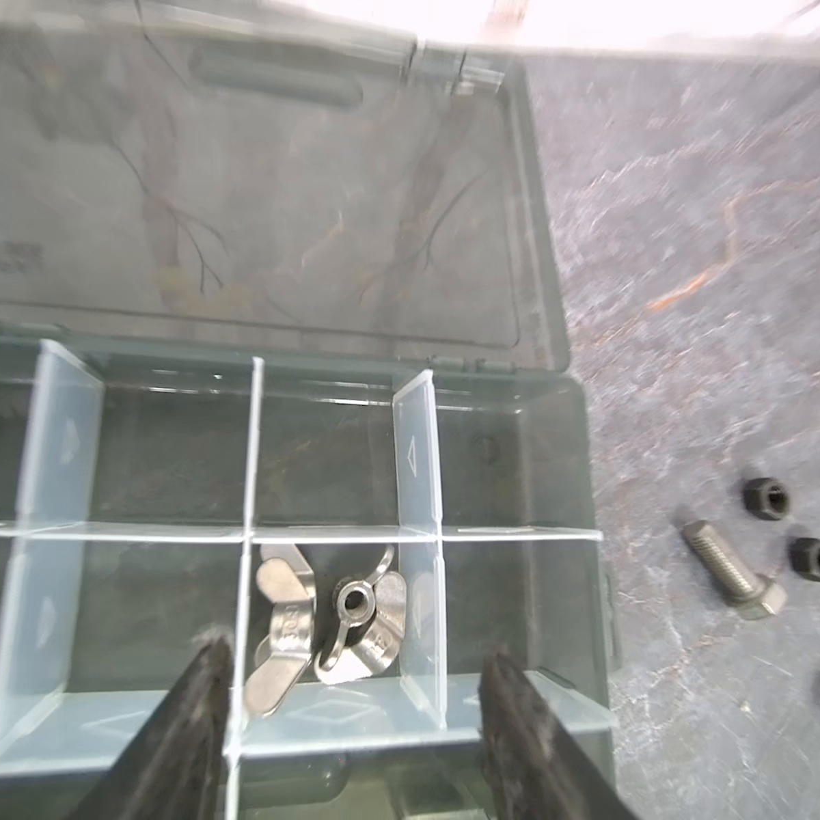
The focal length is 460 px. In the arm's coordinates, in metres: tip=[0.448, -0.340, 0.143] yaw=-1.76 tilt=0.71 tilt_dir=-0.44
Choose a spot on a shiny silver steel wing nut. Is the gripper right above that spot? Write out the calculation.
Shiny silver steel wing nut: pixel (283, 656)
Where the gripper would land: (300, 592)
Offset right in the picture ≈ -0.007 m
Offset up in the picture ≈ -0.020 m
Picture right, in the arm's axes = (cos(yaw), sin(yaw)) = (cos(-1.76), sin(-1.76)) = (-0.188, -0.982)
Picture up, in the arm's axes = (-sin(yaw), cos(yaw)) = (0.982, -0.188)
Move = offset right · picture right + offset up · picture up = -0.007 · (-0.188, -0.982) + (-0.020) · (0.982, -0.188) = (-0.018, 0.011) m
Goal = tip + move = (0.448, -0.340) + (-0.018, 0.011) = (0.430, -0.329) m
Length of the move = √((-0.018)² + 0.011²) = 0.021 m
Lined up (within 0.02 m)? 0.021 ≥ 0.02, so no
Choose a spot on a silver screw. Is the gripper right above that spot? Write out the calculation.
Silver screw: pixel (757, 596)
Where the gripper would land: (300, 592)
Offset right in the picture ≈ 0.240 m
Offset up in the picture ≈ -0.011 m
Picture right, in the arm's axes = (cos(yaw), sin(yaw)) = (cos(-1.76), sin(-1.76)) = (-0.188, -0.982)
Picture up, in the arm's axes = (-sin(yaw), cos(yaw)) = (0.982, -0.188)
Move = offset right · picture right + offset up · picture up = 0.240 · (-0.188, -0.982) + (-0.011) · (0.982, -0.188) = (-0.056, -0.234) m
Goal = tip + move = (0.448, -0.340) + (-0.056, -0.234) = (0.392, -0.574) m
Length of the move = √((-0.056)² + (-0.234)²) = 0.241 m
Lined up (within 0.02 m)? 0.241 ≥ 0.02, so no
